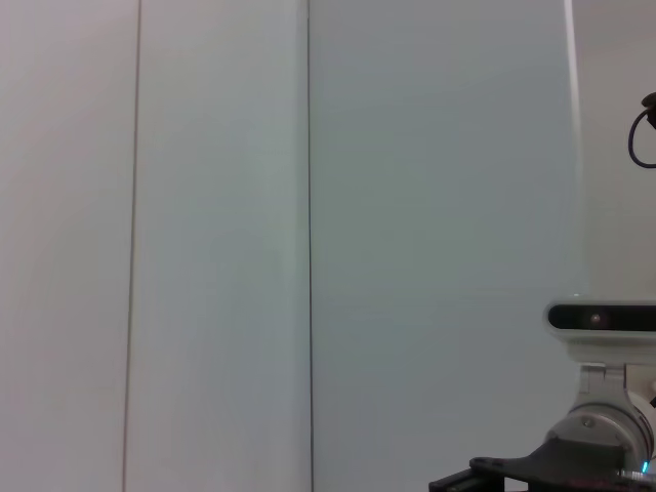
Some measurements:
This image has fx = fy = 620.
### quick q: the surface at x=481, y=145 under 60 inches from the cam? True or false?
true

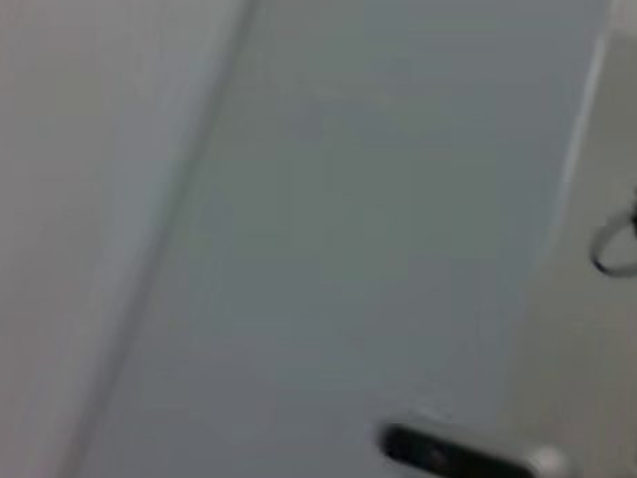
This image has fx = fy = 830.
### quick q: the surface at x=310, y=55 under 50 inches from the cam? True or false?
true

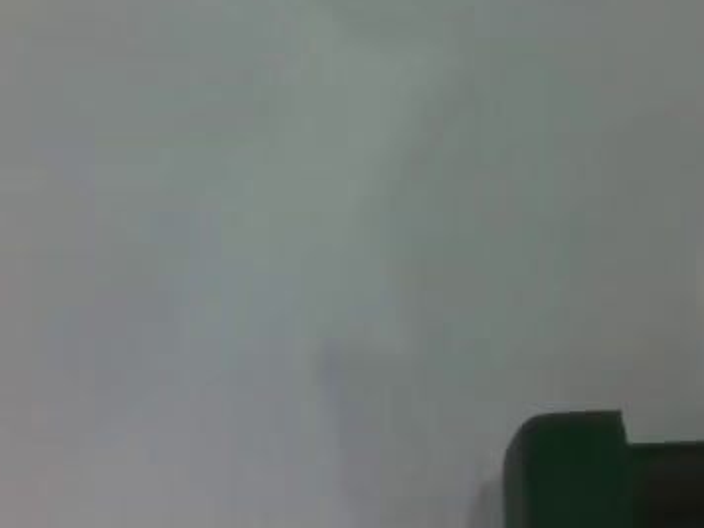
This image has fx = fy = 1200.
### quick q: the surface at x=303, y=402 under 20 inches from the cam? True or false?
true

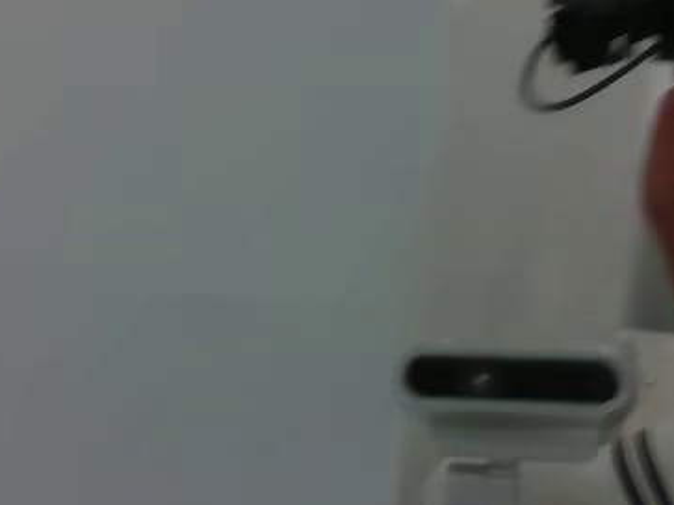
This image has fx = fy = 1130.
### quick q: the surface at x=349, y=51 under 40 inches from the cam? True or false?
true

